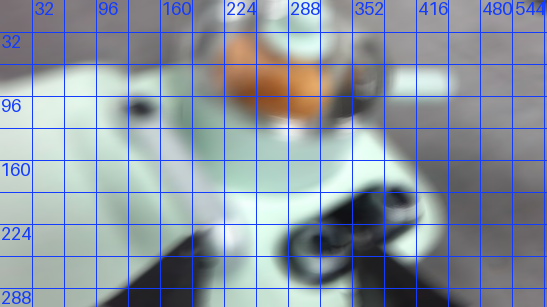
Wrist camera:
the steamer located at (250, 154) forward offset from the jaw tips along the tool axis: 17.7 centimetres
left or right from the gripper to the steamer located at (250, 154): left
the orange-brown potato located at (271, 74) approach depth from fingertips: 21.4 centimetres
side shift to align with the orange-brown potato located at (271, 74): left by 0.6 centimetres
